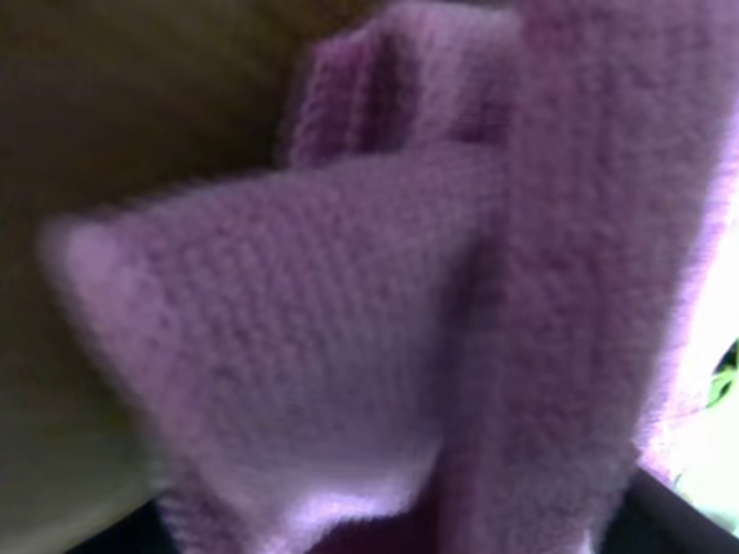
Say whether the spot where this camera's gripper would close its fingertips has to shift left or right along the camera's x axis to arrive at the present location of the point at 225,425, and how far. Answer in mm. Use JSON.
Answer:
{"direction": "left", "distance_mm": 24}

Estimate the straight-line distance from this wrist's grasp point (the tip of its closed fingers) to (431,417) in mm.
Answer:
32

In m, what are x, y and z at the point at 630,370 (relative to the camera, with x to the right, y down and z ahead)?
(0.033, 0.012, 0.060)

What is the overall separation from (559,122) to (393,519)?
60 mm

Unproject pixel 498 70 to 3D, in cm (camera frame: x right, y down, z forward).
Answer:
(1.6, -2.6, 6.1)

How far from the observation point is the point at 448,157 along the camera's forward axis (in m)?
0.060

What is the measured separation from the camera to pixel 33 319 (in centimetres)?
6.4

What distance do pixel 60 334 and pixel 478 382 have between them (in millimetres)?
54

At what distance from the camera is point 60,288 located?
6.4 cm

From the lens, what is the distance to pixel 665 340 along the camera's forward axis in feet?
0.192

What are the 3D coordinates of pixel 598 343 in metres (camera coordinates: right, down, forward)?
(0.028, 0.008, 0.059)

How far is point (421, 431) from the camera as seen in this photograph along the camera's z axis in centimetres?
6.7

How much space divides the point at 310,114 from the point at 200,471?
4.7cm

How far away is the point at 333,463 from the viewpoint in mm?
65

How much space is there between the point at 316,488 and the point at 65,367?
0.122 feet

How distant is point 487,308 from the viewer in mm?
60

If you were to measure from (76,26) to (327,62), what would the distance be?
0.088 ft

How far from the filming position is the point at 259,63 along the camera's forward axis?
63mm

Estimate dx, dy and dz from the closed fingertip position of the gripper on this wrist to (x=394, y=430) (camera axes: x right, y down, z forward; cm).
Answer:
(-0.4, -1.4, -3.0)

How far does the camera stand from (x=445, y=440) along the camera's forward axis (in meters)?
0.068

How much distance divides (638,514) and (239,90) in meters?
0.074

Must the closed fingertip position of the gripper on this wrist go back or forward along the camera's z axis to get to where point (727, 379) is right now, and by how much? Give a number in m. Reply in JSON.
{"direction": "forward", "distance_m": 0.294}
